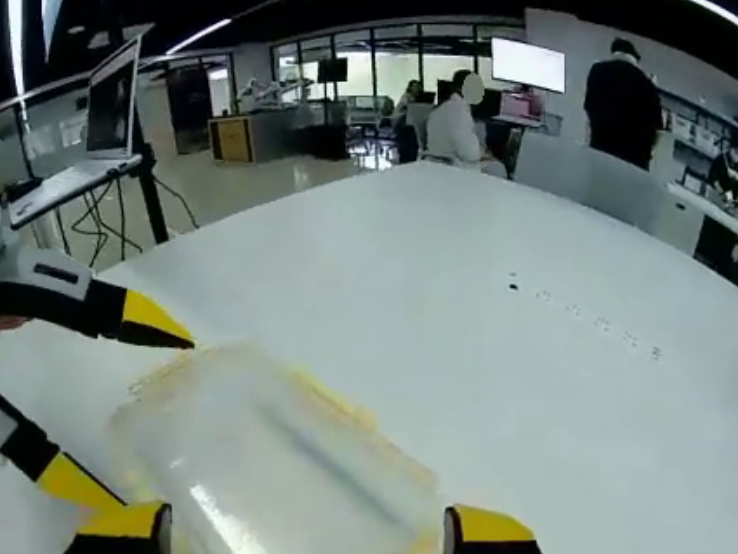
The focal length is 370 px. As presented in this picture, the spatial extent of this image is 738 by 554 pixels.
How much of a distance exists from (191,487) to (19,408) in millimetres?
225

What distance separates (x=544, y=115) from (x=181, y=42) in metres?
5.10

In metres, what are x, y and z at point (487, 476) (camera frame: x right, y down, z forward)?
(0.086, 0.130, 0.213)

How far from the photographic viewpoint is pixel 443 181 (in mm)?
906

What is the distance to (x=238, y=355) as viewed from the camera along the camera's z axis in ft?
1.01

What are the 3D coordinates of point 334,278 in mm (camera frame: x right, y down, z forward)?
(-42, 2, 439)

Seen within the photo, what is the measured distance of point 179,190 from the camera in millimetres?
3386

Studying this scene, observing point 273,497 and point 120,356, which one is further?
point 120,356

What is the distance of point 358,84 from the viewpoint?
5.09 metres

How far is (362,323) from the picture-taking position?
0.36 m

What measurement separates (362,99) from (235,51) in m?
2.40

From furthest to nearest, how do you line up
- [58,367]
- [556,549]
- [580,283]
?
[580,283] > [58,367] > [556,549]

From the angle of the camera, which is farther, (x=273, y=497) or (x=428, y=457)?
(x=428, y=457)

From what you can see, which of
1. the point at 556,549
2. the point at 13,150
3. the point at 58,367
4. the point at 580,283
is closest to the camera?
the point at 556,549

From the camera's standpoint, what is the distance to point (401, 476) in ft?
0.70

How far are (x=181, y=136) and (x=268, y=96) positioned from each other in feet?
5.22

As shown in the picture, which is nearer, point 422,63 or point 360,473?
point 360,473

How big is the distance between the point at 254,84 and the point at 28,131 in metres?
3.30

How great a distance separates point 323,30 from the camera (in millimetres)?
4951

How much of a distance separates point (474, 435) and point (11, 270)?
0.31 m

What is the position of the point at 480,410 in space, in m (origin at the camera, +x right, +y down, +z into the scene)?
(0.091, 0.101, 0.266)

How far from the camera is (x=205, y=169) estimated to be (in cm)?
419.6

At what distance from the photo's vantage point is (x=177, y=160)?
5039 millimetres
